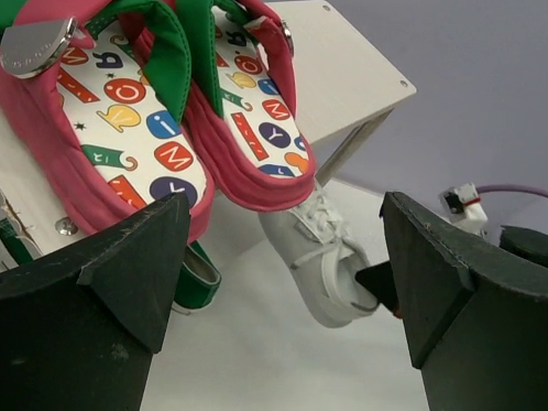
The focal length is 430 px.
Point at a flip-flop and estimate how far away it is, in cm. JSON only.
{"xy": [97, 118], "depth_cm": 24.7}
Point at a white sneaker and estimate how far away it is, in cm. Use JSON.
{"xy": [310, 235], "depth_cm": 51.5}
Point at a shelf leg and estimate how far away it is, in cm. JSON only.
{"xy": [337, 163], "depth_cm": 67.5}
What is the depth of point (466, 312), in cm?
7.9
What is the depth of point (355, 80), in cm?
50.9
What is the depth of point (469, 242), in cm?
9.5
